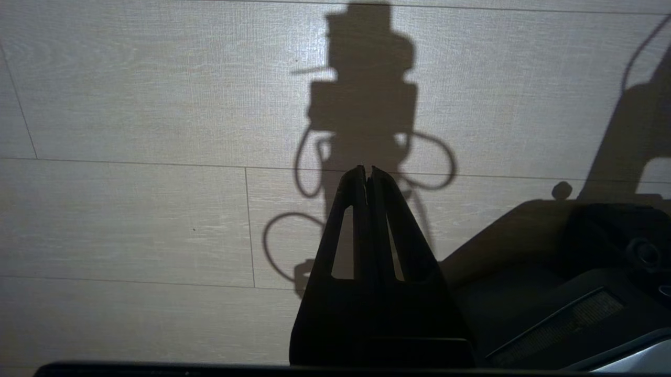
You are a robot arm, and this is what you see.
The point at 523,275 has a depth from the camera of 46 cm.
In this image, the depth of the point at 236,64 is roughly 40 cm.
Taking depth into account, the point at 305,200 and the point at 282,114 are 12 cm apart.
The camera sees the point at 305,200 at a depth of 47 cm.
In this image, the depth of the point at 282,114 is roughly 42 cm.
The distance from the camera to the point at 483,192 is 46 cm.
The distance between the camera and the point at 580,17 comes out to 37 cm.
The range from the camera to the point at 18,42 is 40 cm.
